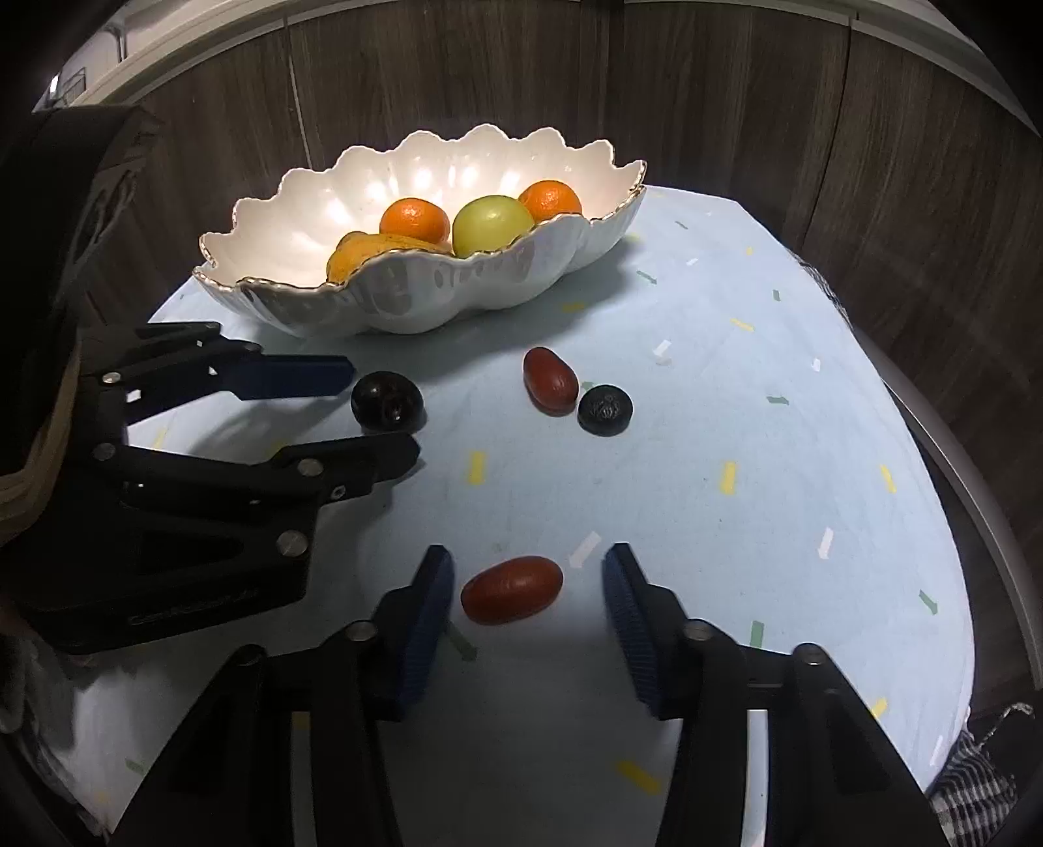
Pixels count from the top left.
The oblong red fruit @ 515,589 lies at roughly 10.9 centimeters from the camera.
